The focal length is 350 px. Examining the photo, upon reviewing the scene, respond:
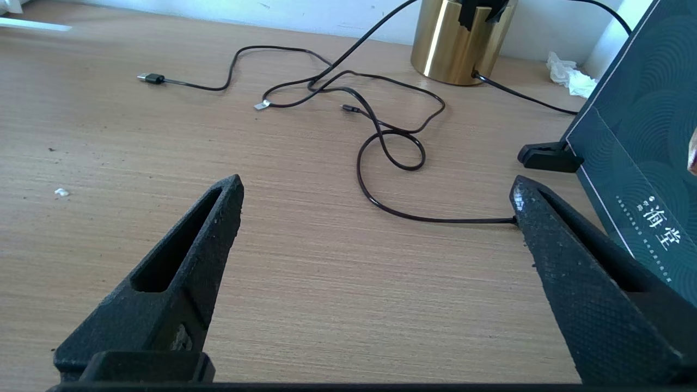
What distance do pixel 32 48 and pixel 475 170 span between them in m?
0.599

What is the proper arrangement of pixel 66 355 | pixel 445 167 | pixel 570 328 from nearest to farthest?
pixel 66 355 < pixel 570 328 < pixel 445 167

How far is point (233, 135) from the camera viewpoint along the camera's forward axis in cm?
39.6

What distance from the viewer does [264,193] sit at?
1.129 ft

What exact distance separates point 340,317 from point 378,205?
118 millimetres

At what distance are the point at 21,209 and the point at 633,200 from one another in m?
0.541

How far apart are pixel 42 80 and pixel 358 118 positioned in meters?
0.389

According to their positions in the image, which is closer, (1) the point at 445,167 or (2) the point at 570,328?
(2) the point at 570,328

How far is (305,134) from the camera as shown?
40.9cm

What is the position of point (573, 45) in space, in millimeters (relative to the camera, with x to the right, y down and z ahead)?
(366, -249, 574)

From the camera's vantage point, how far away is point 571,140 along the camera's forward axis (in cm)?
42.7

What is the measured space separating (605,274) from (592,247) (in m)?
0.010

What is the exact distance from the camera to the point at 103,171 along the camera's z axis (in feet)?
1.122

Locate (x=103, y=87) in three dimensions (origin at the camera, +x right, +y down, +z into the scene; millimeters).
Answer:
(-304, -136, 434)

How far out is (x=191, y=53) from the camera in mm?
510

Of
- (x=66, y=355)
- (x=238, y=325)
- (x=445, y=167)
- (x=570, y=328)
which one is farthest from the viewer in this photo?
(x=445, y=167)

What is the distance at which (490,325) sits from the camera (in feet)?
0.894

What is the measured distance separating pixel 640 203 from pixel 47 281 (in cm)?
48.7

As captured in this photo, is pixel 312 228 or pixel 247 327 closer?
pixel 247 327

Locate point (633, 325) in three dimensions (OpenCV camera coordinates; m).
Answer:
(0.056, 0.025, 0.069)

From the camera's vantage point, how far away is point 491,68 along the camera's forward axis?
0.517 meters

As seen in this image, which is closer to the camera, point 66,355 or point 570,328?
point 66,355

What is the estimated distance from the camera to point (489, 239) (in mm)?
331
